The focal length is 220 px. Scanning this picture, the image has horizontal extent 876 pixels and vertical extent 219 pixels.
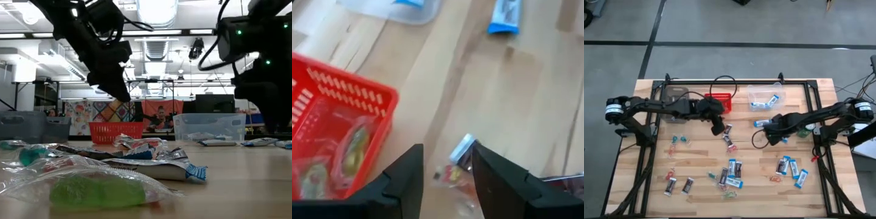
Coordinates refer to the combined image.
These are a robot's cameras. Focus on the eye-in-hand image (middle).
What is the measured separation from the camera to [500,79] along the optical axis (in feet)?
0.784

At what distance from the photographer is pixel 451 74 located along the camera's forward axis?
0.241 m

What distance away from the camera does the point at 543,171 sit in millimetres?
205

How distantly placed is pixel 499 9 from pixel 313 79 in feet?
0.701

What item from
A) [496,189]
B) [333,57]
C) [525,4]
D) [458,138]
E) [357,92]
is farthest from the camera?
[525,4]

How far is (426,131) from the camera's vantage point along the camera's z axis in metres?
0.218

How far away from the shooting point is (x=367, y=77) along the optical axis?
240 mm

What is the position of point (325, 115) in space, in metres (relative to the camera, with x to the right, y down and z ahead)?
(-0.113, 0.007, 0.218)

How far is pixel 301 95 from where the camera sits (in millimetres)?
207

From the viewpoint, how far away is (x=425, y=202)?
195 mm

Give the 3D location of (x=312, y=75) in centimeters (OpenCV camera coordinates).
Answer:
(-11.3, -3.1, 19.6)

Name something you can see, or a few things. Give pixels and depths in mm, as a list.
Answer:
- red basket (296, 138): 209 mm

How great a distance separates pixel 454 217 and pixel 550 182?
3.43 inches

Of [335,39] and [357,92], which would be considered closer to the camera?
[357,92]

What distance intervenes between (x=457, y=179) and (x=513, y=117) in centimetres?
8.2

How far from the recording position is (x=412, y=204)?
2.76 inches

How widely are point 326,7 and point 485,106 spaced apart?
9.03 inches

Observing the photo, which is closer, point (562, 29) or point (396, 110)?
point (396, 110)
